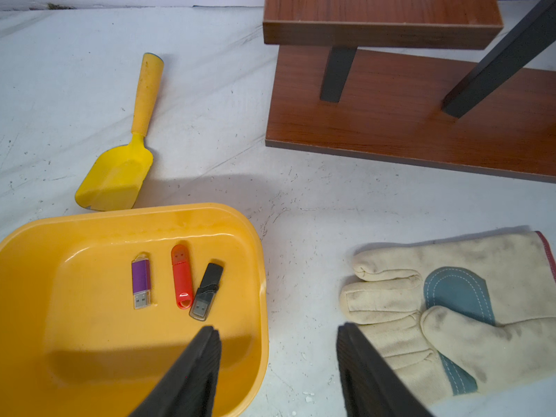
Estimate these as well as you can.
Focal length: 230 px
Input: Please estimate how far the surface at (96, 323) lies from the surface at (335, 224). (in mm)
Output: Straight line: 285 millimetres.
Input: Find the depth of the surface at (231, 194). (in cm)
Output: The depth is 29.3 centimetres.
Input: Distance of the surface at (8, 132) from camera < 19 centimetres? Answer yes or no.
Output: no
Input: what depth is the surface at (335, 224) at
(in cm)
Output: Approximately 28.2 centimetres.
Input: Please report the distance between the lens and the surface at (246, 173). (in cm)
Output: Somewhere near 30.0 centimetres.
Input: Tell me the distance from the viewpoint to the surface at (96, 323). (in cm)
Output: Maybe 25.4 centimetres.
